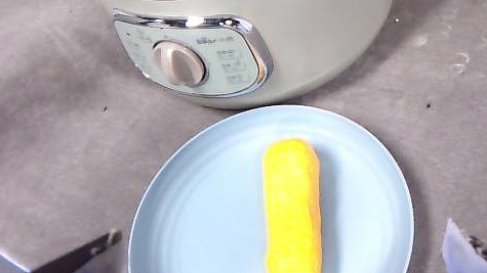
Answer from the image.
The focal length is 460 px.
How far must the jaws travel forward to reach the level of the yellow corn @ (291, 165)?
7.1 inches from the fingertips.
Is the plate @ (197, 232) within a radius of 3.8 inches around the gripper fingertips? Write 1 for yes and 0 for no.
0
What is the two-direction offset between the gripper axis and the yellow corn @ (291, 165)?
Go 0.1 inches right and 2.0 inches down.
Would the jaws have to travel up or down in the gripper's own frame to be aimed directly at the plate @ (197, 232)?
Move down.
